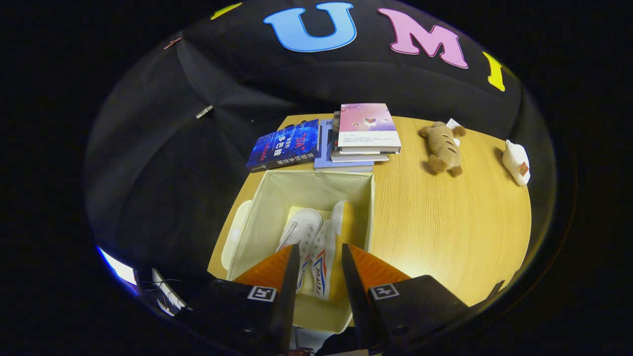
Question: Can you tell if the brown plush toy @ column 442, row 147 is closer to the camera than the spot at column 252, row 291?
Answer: No

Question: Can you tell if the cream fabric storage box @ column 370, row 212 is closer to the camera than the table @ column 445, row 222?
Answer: Yes

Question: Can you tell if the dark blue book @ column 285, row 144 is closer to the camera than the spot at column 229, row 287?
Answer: No

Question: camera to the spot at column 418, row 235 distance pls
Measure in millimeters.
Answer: 313 mm

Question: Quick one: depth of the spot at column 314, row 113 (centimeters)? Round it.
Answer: 72 cm

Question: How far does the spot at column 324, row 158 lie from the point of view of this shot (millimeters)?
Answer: 455 mm

